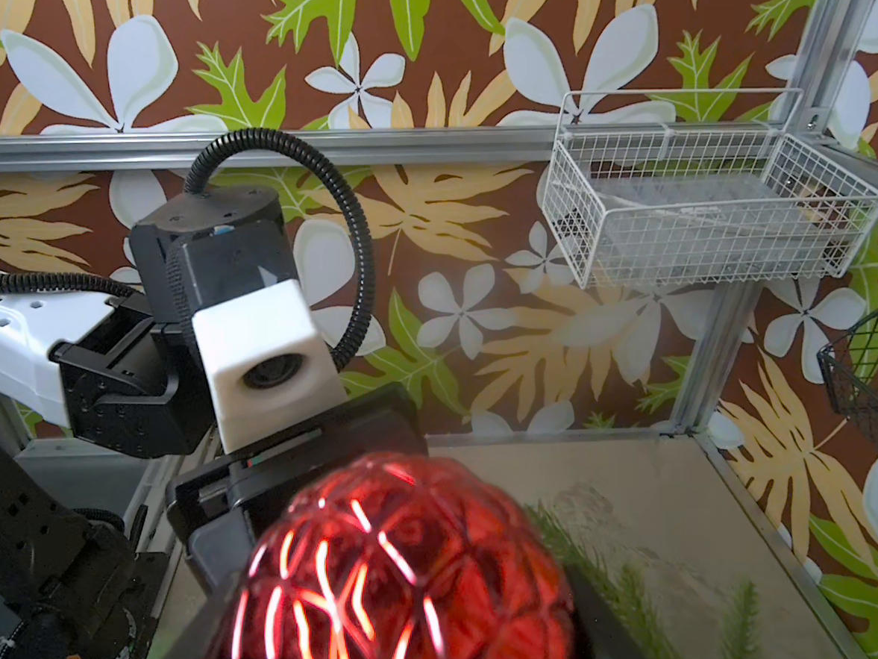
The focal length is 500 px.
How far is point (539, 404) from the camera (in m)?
0.785
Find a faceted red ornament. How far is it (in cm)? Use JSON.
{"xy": [402, 633], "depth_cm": 6.2}
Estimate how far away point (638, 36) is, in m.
0.525
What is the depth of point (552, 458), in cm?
71.7
